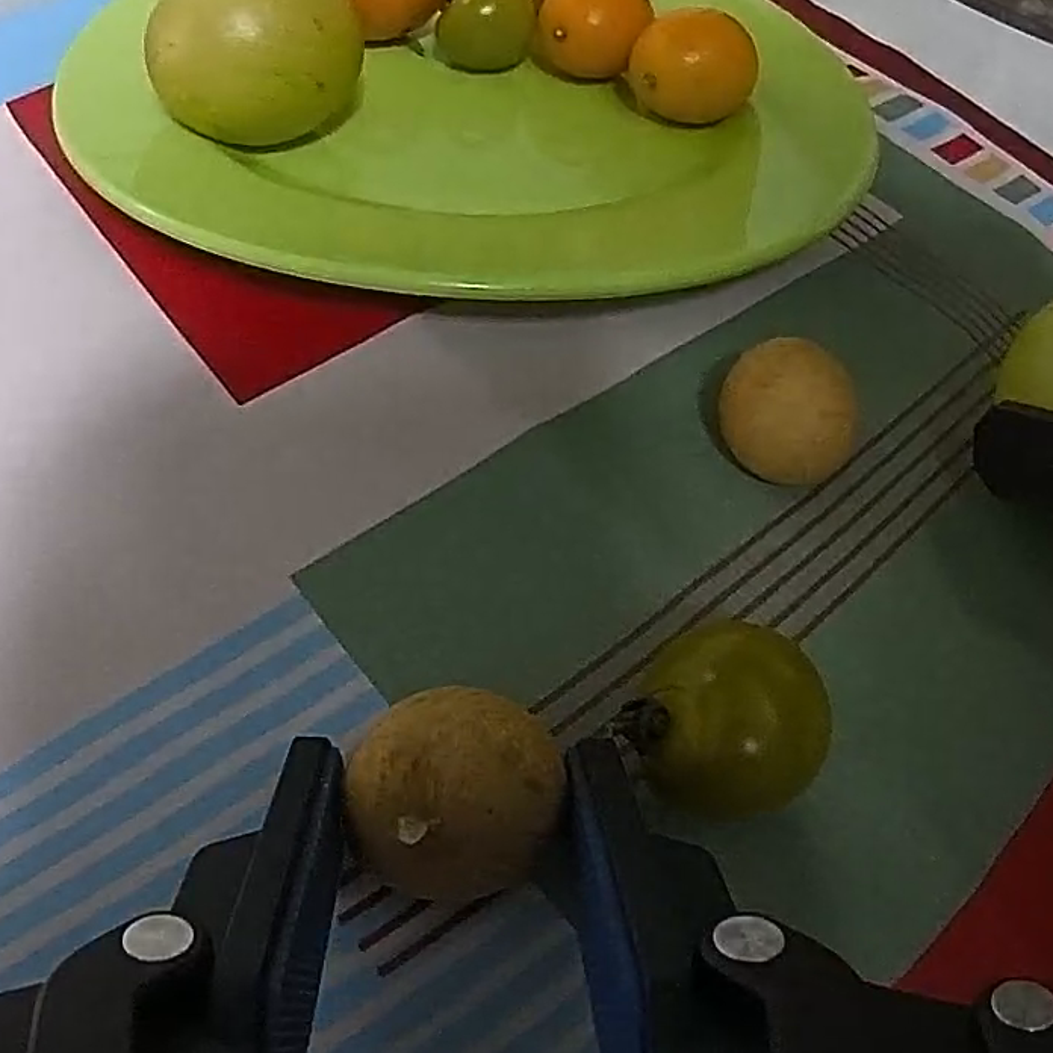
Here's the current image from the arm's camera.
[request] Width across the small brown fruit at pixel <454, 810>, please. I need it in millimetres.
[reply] 26 millimetres
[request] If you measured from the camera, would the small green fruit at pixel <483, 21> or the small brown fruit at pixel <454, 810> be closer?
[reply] the small brown fruit
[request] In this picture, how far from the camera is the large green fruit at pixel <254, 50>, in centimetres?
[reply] 18.2 centimetres
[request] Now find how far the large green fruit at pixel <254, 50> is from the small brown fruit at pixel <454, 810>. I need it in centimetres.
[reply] 16.4 centimetres
